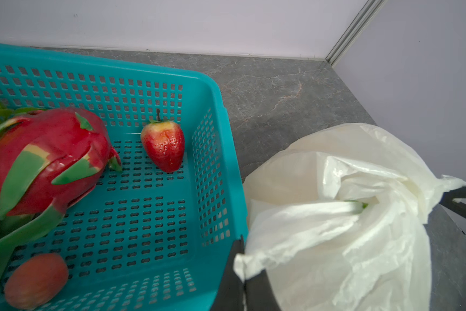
Q: Which is closer to where the photo was taken from, the strawberry or the dragon fruit? Reply in plain English.
A: The dragon fruit is nearer the lens.
Q: Estimate the strawberry's real width, not how big it looks in the image. Reply in plain English.
A: The strawberry: about 57mm.
